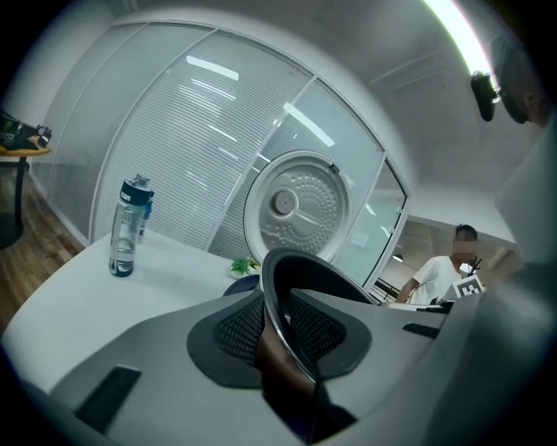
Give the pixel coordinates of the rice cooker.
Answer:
(241, 283)

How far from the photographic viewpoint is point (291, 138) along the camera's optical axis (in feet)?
2.909

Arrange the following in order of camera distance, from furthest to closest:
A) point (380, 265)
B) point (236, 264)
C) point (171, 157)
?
point (380, 265), point (171, 157), point (236, 264)

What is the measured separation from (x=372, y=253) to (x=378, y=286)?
0.576 metres

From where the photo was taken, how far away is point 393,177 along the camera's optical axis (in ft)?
4.625

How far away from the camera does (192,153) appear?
718mm

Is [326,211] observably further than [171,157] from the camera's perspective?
No

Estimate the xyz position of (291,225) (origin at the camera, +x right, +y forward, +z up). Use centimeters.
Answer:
(2.7, 26.1, -0.1)

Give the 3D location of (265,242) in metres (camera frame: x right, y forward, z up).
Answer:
(-0.024, 0.246, -0.034)

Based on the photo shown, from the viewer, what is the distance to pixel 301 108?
847mm

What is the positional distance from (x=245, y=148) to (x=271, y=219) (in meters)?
0.794

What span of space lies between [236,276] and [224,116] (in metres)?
0.999

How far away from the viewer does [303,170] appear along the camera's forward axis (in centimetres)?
24.5

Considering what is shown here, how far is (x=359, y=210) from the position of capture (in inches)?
47.70

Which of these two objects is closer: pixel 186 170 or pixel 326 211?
pixel 326 211

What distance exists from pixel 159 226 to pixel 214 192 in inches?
18.54

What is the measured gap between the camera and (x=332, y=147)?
993mm

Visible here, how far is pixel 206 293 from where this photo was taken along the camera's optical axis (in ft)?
1.175
